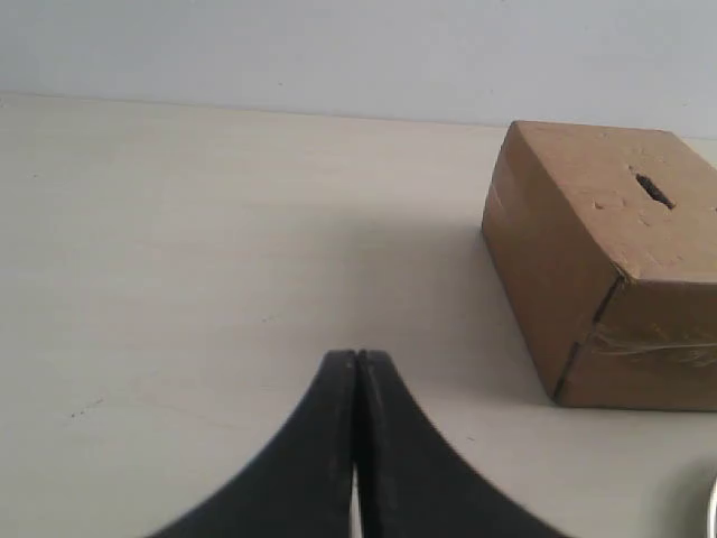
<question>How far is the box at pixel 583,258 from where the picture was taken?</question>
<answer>The camera is 305 mm from the box at pixel 583,258.</answer>
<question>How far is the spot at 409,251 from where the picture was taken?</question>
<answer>The camera is 449 mm from the spot at 409,251.</answer>
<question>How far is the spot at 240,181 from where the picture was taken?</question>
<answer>The camera is 512 mm from the spot at 240,181.</answer>
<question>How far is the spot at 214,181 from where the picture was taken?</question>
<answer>The camera is 507 mm from the spot at 214,181.</answer>
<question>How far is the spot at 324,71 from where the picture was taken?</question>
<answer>The camera is 621 mm from the spot at 324,71.</answer>
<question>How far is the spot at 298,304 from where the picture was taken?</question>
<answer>The camera is 385 mm from the spot at 298,304.</answer>
